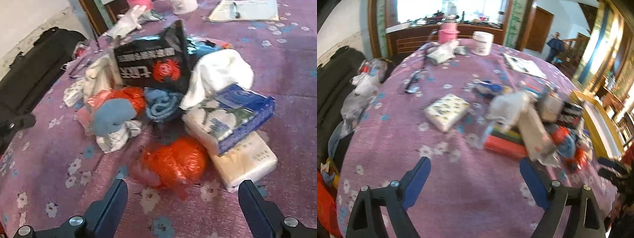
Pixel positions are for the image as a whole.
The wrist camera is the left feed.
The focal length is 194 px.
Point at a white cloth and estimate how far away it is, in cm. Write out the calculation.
Location: (223, 74)
Edge pixels: (205, 54), (217, 91)
Apparent span = √((217 - 205)² + (91 - 54)²) = 39 px
True span ≈ 3.8 cm
Distance from the camera = focal length × true span / apparent span = 194 × 3.8 / 39 = 18.9 cm
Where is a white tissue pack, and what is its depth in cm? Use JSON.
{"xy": [245, 165], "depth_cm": 14.9}
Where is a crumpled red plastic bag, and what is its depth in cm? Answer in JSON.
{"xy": [176, 162], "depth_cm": 16.1}
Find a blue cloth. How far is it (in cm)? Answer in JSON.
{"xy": [160, 105], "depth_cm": 19.5}
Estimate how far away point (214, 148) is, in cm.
15.2
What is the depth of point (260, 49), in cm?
27.7
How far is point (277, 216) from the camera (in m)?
0.07
